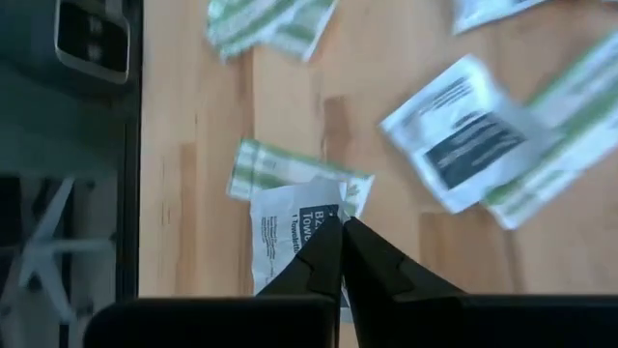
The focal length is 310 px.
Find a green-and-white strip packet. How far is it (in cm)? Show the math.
Position in the image: (575, 106)
Edge pixels: (534, 100), (592, 165)
Size in the image = sqrt((592 - 534)^2 + (165 - 100)^2) = 87 px
Real size ≈ 3.3 cm
Distance = focal length * real size / size in the image = 310 * 3.3 / 87 = 11.8 cm
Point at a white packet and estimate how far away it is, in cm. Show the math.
Position in the image: (470, 139)
Edge pixels: (430, 84), (507, 182)
Size in the image = sqrt((507 - 430)^2 + (182 - 84)^2) = 125 px
Real size ≈ 5.4 cm
Distance = focal length * real size / size in the image = 310 * 5.4 / 125 = 13.4 cm
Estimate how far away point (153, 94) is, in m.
0.218
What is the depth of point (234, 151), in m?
0.187
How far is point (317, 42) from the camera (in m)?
0.172
